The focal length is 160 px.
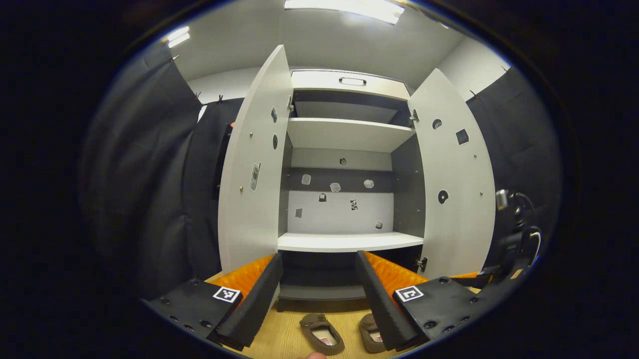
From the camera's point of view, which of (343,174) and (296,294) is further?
(343,174)

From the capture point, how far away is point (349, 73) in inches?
22.31

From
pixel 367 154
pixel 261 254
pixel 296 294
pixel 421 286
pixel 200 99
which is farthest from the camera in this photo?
pixel 200 99

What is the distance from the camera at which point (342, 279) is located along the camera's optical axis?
50.0 cm

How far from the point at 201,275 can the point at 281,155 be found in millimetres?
1050

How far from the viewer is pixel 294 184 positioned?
730 mm

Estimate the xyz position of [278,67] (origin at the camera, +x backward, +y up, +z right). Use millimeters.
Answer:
(-314, 354, -110)

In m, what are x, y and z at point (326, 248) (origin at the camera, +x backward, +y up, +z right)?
(-0.416, -0.214, 0.022)

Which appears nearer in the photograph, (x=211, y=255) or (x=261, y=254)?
(x=261, y=254)

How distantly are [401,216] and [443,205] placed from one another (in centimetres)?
28.2

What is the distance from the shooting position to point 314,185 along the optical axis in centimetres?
73.2

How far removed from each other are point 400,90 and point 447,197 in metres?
0.56

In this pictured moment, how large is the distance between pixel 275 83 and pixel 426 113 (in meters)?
0.50

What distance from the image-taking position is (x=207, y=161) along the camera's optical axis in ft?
2.93

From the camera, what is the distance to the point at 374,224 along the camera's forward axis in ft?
2.35

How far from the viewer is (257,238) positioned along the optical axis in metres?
0.28

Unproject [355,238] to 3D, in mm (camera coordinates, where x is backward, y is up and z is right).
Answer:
(-557, -242, 136)

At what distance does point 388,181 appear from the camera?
73.8cm

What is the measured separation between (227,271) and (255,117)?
11.45 inches

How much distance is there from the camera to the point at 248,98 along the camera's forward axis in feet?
0.73

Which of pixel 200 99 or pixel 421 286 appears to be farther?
pixel 200 99

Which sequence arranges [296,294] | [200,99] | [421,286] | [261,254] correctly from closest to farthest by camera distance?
1. [421,286]
2. [261,254]
3. [296,294]
4. [200,99]

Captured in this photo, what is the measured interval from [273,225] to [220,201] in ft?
0.78
